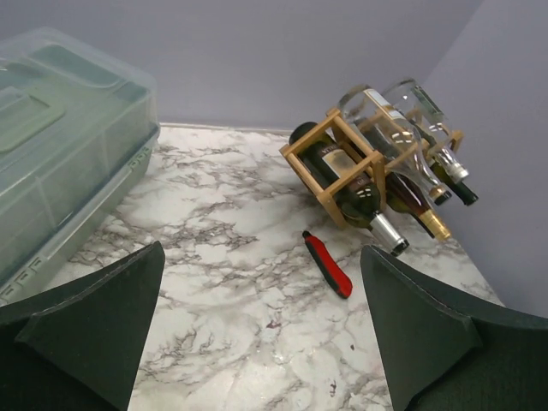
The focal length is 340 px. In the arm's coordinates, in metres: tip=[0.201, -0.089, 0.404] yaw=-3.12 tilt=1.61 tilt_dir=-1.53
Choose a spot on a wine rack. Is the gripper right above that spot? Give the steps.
Wine rack: at (373, 163)
Going straight down, the gripper lands: below the image
Offset right in the image ~ 0.229 m
Offset up in the image ~ 0.334 m
Image right, in the arm's axes = (cos(yaw), sin(yaw)) = (cos(-3.12), sin(-3.12)) = (-1.000, -0.022)
Image up, in the arm's axes = (-sin(yaw), cos(yaw)) = (0.022, -1.000)
Move = offset right * image right + offset up * image up = 0.229 * (-1.000, -0.022) + 0.334 * (0.022, -1.000) = (-0.222, -0.339) m
New position = tip + move = (0.201, -0.089) + (-0.222, -0.339) = (-0.021, -0.428) m
Length of the move = sqrt((-0.222)**2 + (-0.339)**2) = 0.405 m
Lined up (within 0.02 m)? 0.405 >= 0.02, so no
